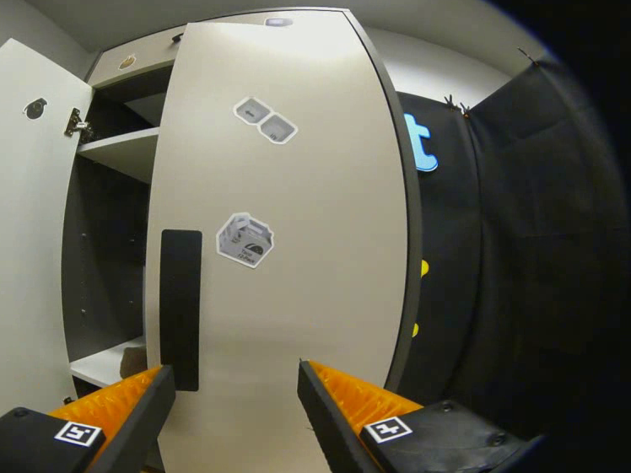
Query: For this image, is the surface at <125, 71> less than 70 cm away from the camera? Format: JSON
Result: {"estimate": true}
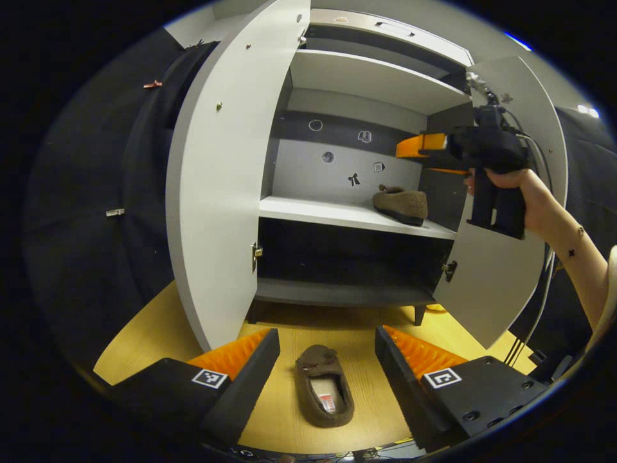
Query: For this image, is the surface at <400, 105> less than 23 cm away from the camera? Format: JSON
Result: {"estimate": false}
